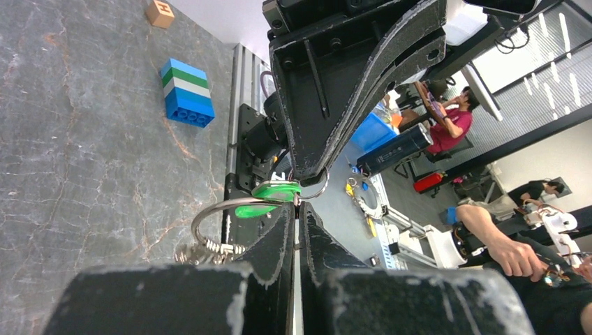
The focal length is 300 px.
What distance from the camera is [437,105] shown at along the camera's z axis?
128.28 inches

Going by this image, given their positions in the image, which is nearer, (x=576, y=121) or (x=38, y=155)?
(x=38, y=155)

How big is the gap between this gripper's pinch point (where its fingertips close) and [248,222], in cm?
33.9

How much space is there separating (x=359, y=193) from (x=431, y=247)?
1.232 ft

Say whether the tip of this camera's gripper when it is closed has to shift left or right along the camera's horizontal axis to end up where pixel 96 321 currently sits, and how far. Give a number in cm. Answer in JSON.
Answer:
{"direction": "left", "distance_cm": 1.9}

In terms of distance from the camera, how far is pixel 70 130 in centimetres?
33.6

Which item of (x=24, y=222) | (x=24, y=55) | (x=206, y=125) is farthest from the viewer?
(x=206, y=125)

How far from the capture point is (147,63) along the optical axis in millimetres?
471

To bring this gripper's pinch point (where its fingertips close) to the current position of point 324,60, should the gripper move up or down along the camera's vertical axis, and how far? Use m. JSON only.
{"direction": "up", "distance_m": 0.083}

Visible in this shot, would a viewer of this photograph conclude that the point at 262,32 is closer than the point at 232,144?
No

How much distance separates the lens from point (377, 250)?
0.741 metres

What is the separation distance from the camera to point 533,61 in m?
3.460

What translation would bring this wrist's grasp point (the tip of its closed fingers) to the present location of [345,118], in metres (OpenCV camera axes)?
(0.026, -0.045, 0.010)

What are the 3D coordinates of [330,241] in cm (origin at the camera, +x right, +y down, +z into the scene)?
(0.9, 2.3, 9.4)

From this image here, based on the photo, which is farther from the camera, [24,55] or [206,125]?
[206,125]

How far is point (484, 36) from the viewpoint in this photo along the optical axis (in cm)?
42.3

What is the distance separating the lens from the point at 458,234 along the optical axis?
98.4 centimetres

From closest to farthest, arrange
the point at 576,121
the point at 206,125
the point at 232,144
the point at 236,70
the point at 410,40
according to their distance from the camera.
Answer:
the point at 410,40 < the point at 206,125 < the point at 232,144 < the point at 236,70 < the point at 576,121

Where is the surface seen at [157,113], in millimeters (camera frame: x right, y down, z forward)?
(-209, -80, 439)

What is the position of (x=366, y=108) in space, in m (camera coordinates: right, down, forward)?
(0.038, -0.034, 0.172)

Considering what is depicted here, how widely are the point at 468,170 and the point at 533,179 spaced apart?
0.699 m

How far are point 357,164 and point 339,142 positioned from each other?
743 millimetres

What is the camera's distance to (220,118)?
54.1 cm

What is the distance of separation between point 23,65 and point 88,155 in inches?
4.77

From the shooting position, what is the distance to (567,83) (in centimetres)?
327.2

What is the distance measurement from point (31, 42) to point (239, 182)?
0.307 meters

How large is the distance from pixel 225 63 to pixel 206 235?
1.277ft
